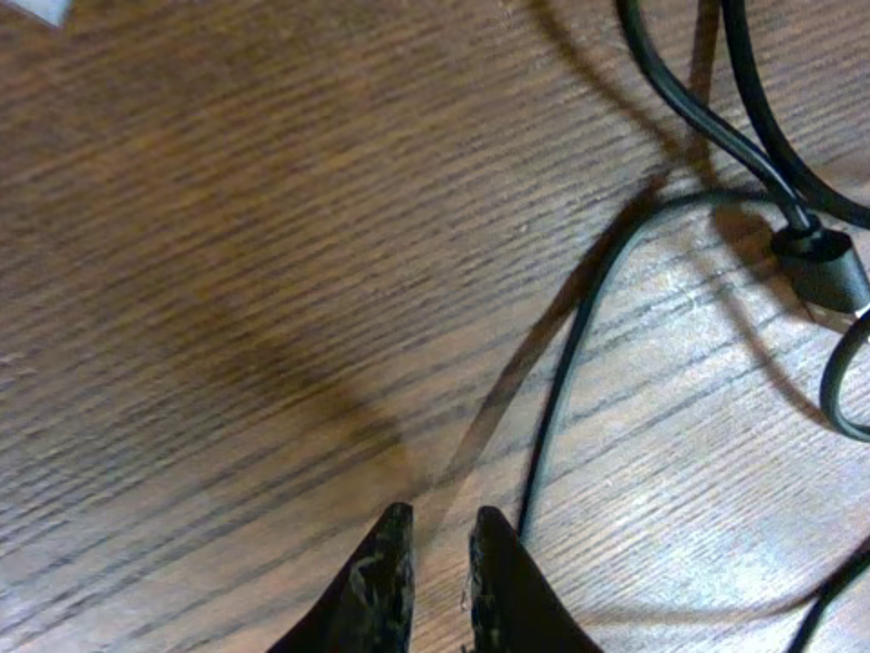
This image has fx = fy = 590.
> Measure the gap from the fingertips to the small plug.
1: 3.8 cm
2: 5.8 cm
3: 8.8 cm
3: 8.8 cm
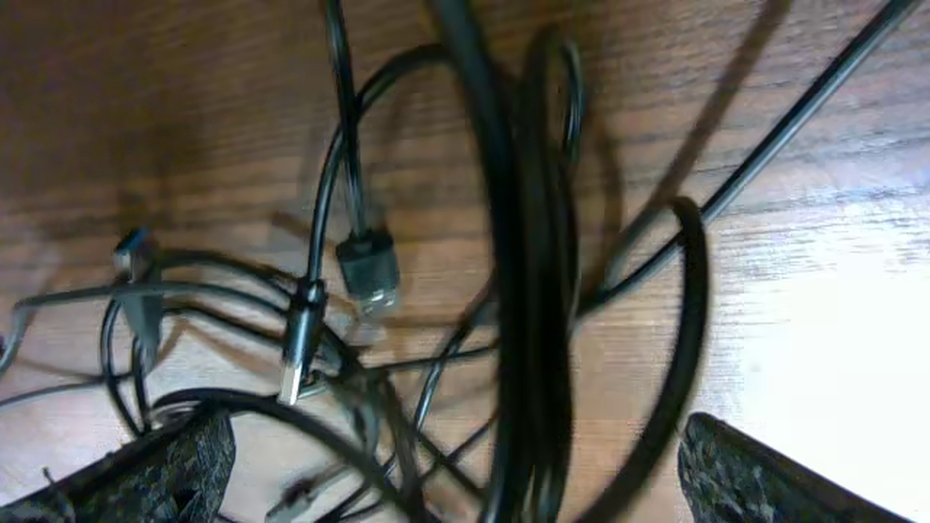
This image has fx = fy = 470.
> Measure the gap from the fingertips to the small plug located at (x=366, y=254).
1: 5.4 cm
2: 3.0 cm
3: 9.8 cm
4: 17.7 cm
1: 5.4 cm
